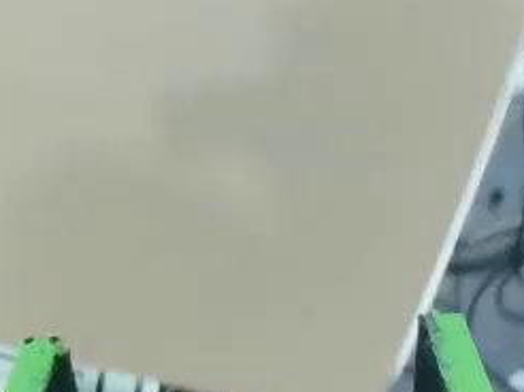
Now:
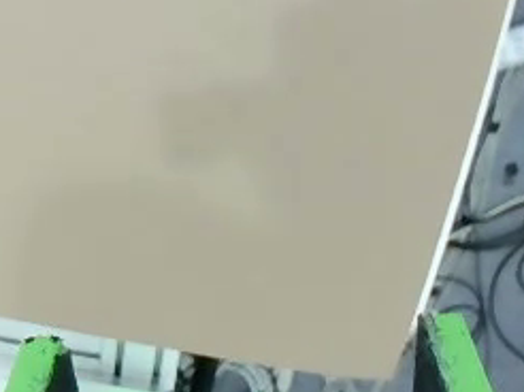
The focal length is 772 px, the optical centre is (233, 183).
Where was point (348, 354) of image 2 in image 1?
out of view
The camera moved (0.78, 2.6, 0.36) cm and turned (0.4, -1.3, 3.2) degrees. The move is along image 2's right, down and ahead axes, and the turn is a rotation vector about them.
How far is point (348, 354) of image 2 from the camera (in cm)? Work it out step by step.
Same point in image 1: out of view, so can't triangulate
Depth by eye: about 42.1 cm
